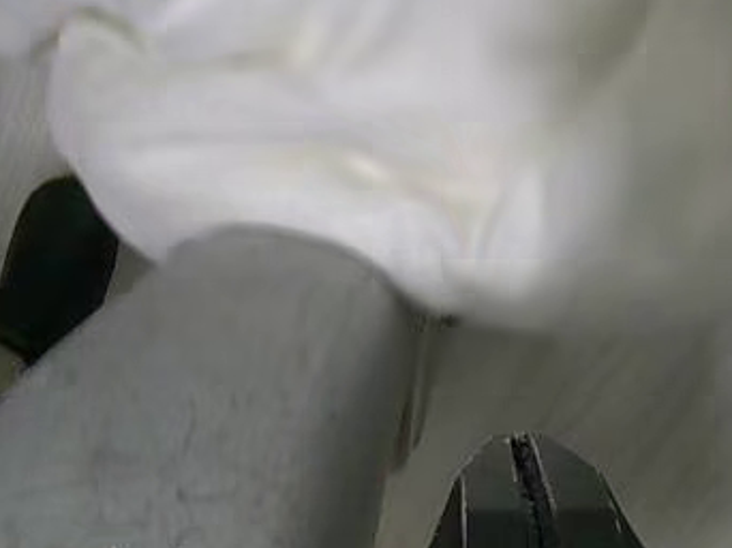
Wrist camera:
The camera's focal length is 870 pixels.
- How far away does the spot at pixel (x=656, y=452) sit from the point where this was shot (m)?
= 0.643
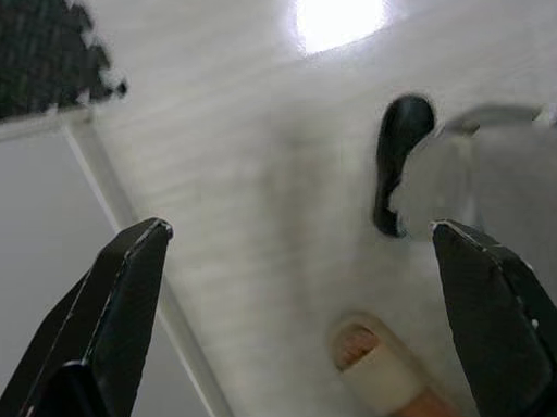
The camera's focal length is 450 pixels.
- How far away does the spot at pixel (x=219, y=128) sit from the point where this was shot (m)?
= 0.639
